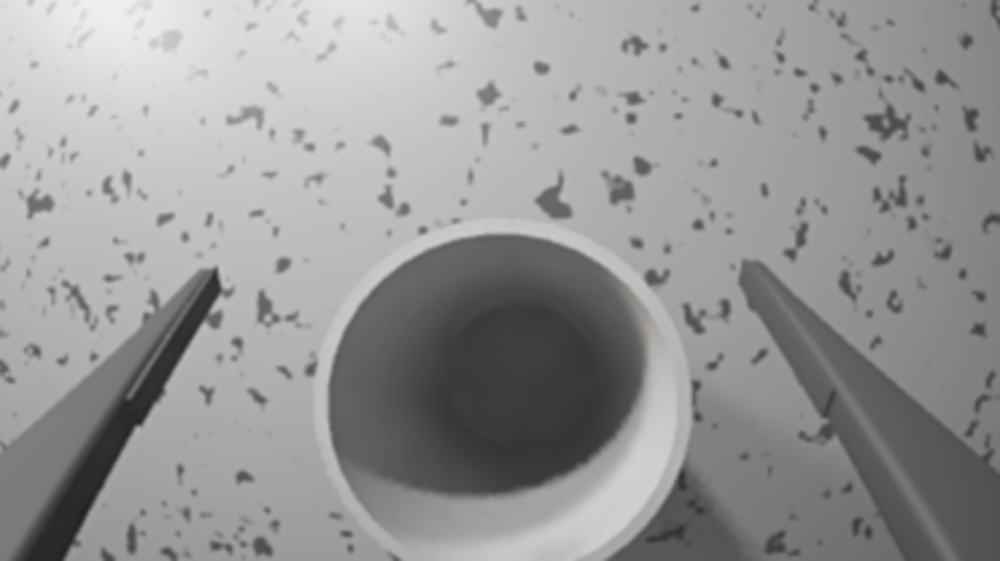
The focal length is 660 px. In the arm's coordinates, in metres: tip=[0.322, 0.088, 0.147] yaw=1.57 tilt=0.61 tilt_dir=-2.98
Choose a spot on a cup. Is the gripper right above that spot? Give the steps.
Cup: at (502, 403)
Spot straight below the gripper: (510, 297)
Error right in the image ≈ -0.003 m
Error up in the image ≈ -0.035 m
Image right, in the arm's axes = (cos(yaw), sin(yaw)) = (cos(1.57), sin(1.57)) = (0.001, 1.000)
Image up, in the arm's axes = (-sin(yaw), cos(yaw)) = (-1.000, 0.001)
Move = error right × image right + error up × image up = -0.003 × (0.001, 1.000) + (-0.035) × (-1.000, 0.001) = (0.035, -0.003) m
Goal = tip + move = (0.322, 0.088) + (0.035, -0.003) = (0.357, 0.085) m
Length of the move = √(0.035² + (-0.003)²) = 0.035 m
Lined up (within 0.02 m)? 0.035 ≥ 0.02, so no
